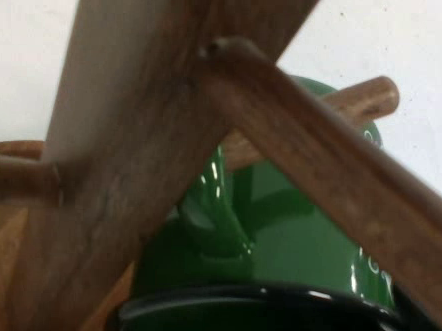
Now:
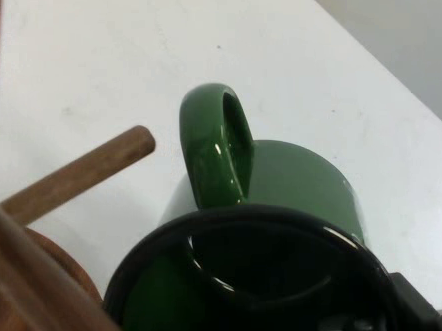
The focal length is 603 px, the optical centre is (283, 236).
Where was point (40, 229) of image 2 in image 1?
hidden
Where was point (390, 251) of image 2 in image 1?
out of view
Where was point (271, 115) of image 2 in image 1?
hidden
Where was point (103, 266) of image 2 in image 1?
hidden
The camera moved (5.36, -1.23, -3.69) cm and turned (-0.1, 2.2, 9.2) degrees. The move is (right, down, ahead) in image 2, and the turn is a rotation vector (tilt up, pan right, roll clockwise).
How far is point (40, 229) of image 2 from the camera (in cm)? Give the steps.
In image 1: hidden, so can't triangulate
Estimated depth ≈ 33.7 cm
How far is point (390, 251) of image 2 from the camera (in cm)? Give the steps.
In image 1: out of view, so can't triangulate
Estimated depth ≈ 46.1 cm
